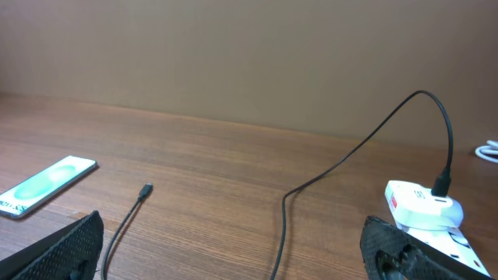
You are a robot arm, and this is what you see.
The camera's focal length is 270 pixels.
In the left-right direction, the white adapter at x=425, y=212 is displaced from the claw by 22.1 centimetres right.
The sideways correction needed to align the end effector with the phone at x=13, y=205 is 30.4 centimetres left.
The axial distance from the jaws to the phone is 21.8 centimetres.
The approach depth from the fingertips to the white adapter at x=425, y=212 is about 16.8 centimetres.
